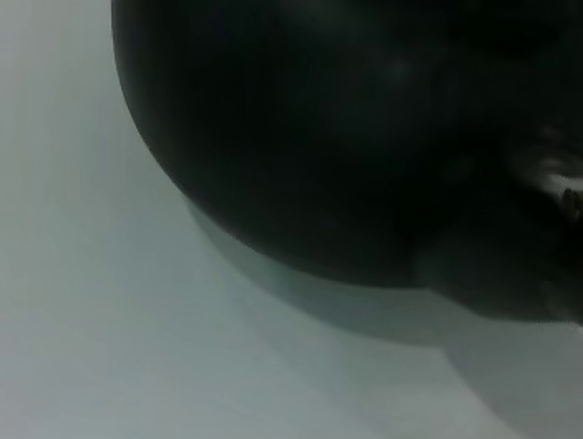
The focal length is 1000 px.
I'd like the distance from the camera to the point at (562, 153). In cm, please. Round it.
17 cm.
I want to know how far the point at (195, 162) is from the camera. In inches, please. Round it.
8 in.
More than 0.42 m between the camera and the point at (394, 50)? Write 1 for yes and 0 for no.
0
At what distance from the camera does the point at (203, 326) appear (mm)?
224 mm.
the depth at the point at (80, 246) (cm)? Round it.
23 cm.
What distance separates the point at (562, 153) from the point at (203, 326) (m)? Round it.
0.09 m.
